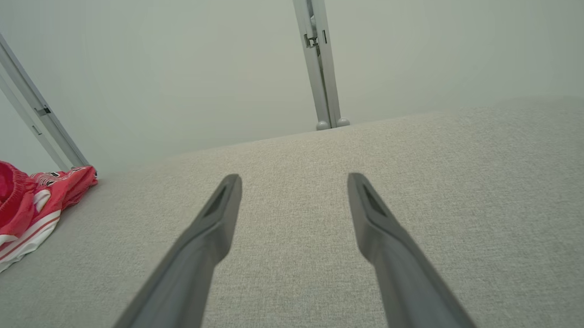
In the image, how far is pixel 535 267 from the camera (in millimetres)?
209

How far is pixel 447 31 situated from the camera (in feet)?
2.23

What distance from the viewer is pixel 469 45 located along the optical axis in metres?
0.69

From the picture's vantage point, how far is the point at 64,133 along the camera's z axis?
1.00 meters

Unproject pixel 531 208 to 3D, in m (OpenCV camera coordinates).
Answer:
(0.227, 0.042, 0.253)

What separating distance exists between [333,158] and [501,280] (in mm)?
237

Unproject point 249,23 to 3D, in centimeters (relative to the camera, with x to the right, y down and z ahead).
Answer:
(-11.8, -39.1, 73.5)

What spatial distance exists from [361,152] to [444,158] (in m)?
0.10

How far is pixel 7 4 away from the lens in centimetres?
75.8

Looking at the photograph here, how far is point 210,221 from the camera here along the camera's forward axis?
8.4cm

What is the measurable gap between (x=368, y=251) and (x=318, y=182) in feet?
0.89

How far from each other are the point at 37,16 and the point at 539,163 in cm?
126.1

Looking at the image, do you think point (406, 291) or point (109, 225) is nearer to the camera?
point (406, 291)

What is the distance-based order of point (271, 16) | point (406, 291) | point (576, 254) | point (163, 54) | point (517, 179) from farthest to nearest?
1. point (163, 54)
2. point (271, 16)
3. point (517, 179)
4. point (576, 254)
5. point (406, 291)

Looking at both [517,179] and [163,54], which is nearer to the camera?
[517,179]

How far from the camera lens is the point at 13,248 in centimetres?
36.9

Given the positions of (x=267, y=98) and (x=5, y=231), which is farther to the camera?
(x=267, y=98)

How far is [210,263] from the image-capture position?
0.253 ft

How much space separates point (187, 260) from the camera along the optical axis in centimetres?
7.0

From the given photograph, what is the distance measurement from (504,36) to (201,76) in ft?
2.74

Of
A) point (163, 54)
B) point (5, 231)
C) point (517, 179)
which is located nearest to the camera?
point (517, 179)

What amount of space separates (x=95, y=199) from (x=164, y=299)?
53.1cm

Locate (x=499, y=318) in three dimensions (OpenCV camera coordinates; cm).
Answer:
(14.7, 11.0, 18.9)
